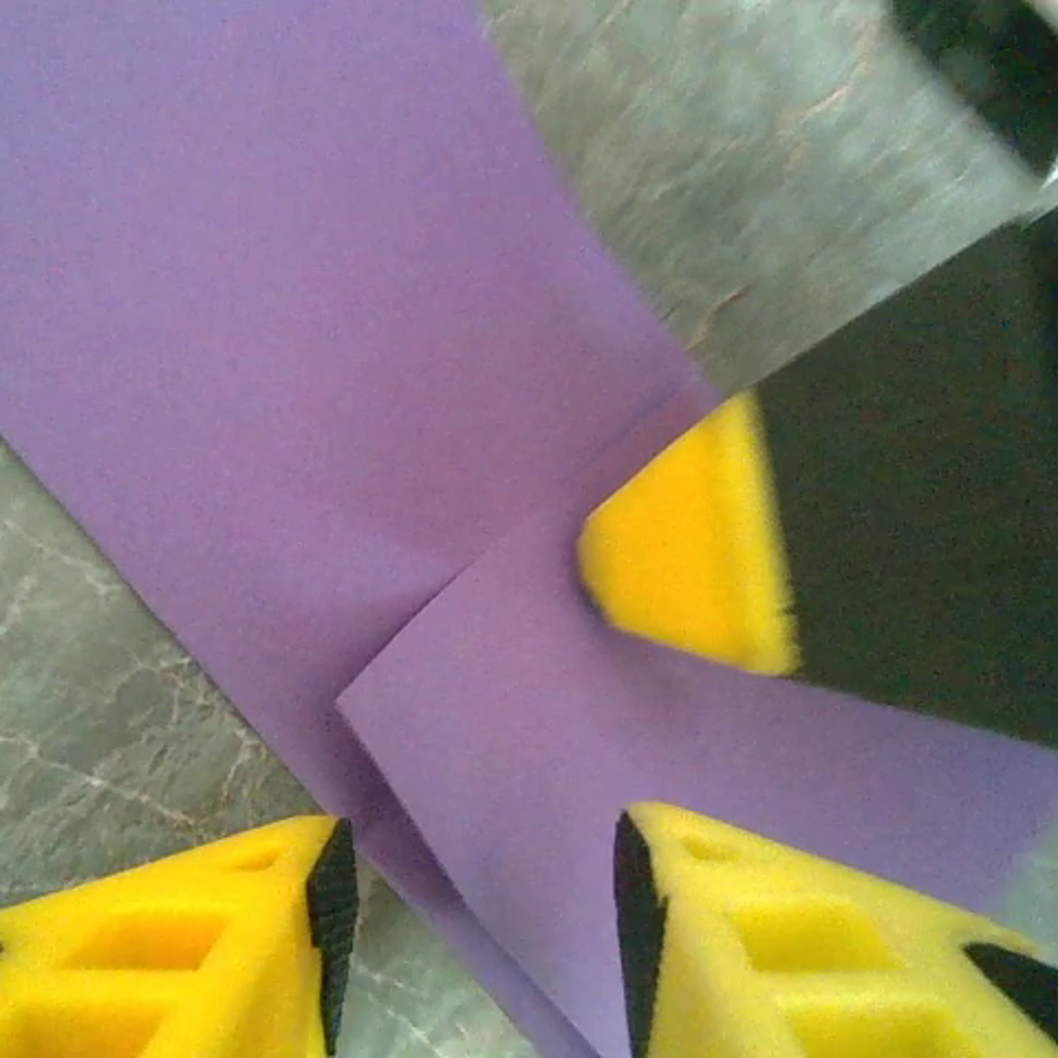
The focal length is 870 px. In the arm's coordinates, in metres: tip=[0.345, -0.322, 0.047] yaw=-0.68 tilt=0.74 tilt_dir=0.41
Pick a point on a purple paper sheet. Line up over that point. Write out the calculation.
Purple paper sheet: pixel (510, 715)
Where the gripper would land: (391, 817)
Error right in the picture ≈ 0.019 m
Error up in the picture ≈ 0.014 m
Picture right, in the arm's axes = (cos(yaw), sin(yaw)) = (cos(-0.68), sin(-0.68)) = (0.778, -0.629)
Picture up, in the arm's axes = (-sin(yaw), cos(yaw)) = (0.629, 0.778)
Move = error right × picture right + error up × picture up = 0.019 × (0.778, -0.629) + 0.014 × (0.629, 0.778) = (0.024, -0.001) m
New position = tip + move = (0.345, -0.322) + (0.024, -0.001) = (0.369, -0.323) m
Length of the move = √(0.024² + (-0.001)²) = 0.024 m
Lined up before the move (within 0.02 m)? 0.024 ≥ 0.02, so no
